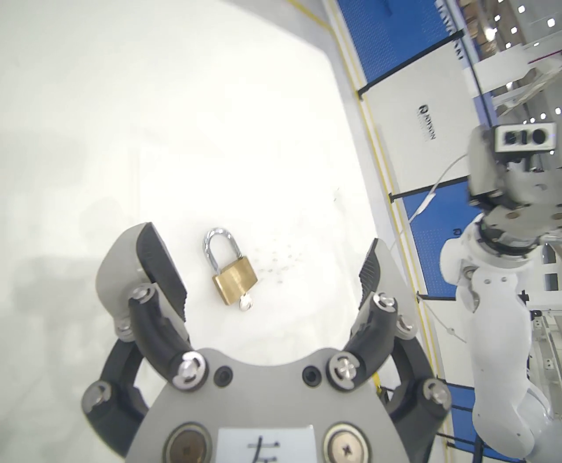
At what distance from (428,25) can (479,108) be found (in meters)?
1.021

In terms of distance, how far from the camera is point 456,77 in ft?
6.552

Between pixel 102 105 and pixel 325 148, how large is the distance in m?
0.356

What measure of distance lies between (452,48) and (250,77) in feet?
9.825

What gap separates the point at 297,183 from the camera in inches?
13.12

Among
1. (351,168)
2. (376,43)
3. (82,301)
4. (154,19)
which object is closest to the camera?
(82,301)

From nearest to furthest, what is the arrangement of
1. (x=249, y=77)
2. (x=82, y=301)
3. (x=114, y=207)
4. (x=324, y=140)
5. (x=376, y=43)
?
(x=82, y=301) < (x=114, y=207) < (x=249, y=77) < (x=324, y=140) < (x=376, y=43)

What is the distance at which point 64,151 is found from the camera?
14.3cm

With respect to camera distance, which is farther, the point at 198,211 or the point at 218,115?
the point at 218,115

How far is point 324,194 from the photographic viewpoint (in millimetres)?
390

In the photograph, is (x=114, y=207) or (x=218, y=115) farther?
(x=218, y=115)

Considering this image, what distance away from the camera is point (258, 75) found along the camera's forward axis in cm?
30.1

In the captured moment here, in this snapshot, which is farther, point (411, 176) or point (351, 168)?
point (411, 176)

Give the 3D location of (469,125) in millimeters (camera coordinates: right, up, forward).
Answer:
(2084, 1127, 2066)

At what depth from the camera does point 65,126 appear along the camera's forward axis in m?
0.144

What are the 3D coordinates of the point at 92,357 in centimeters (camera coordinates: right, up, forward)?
(-13.0, -9.1, 14.1)

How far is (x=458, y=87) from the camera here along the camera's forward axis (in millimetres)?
2015

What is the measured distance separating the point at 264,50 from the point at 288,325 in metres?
0.418

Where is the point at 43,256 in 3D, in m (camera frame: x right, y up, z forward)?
(-0.154, -0.017, 0.130)

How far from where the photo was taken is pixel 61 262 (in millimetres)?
136

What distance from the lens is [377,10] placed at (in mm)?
2166

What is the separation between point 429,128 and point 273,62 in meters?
2.830

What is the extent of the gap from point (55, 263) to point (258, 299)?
18.6 cm
